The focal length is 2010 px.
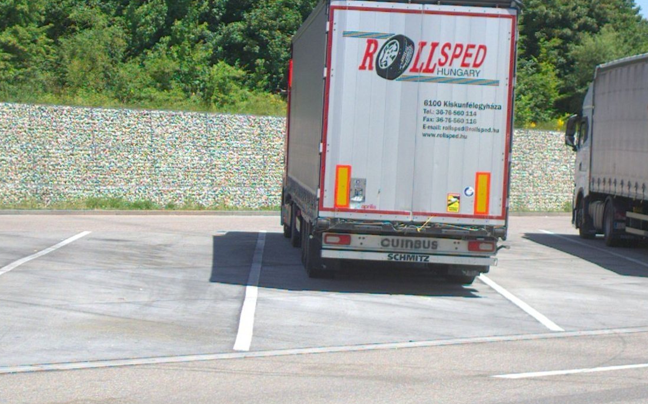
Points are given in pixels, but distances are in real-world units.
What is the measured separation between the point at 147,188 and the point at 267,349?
1317 inches

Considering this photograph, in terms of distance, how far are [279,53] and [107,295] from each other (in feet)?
117

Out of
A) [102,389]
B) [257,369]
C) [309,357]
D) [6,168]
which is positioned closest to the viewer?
[102,389]

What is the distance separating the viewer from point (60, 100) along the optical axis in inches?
2061

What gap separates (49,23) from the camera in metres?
53.3

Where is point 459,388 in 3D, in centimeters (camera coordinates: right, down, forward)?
(104, 142, 1546)

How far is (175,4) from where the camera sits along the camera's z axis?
57.2 metres

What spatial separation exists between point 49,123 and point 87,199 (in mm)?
2133

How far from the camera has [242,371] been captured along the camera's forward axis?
16783mm

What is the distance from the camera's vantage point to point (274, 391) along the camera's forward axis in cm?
1510

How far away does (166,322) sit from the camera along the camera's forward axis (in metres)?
21.5

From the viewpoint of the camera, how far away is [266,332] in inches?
819

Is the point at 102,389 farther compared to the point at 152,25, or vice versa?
the point at 152,25

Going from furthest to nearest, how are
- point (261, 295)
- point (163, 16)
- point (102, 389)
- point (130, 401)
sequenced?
point (163, 16) → point (261, 295) → point (102, 389) → point (130, 401)

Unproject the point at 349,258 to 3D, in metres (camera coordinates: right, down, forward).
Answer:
(0.37, 0.81, 29.08)

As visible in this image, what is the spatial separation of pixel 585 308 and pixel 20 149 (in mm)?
26368

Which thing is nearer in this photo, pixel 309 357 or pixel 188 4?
pixel 309 357

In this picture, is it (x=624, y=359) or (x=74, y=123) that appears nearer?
(x=624, y=359)

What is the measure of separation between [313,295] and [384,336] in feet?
15.9

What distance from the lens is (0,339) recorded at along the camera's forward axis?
18963mm

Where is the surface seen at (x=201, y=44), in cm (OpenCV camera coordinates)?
(-347, -442, 5715)

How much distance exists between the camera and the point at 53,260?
30364 millimetres

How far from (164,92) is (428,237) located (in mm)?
29493
